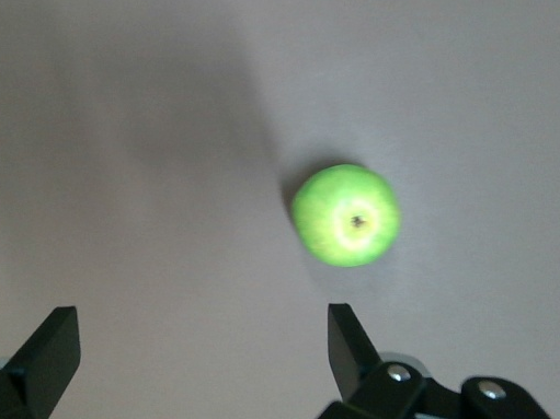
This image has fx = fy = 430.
What width must the gripper clear to close on the apple at [344, 208]?
A) 7 cm B) 4 cm

A)

What's the camera's distance to the apple at [344, 208]?
A) 29 cm B) 15 cm

A)

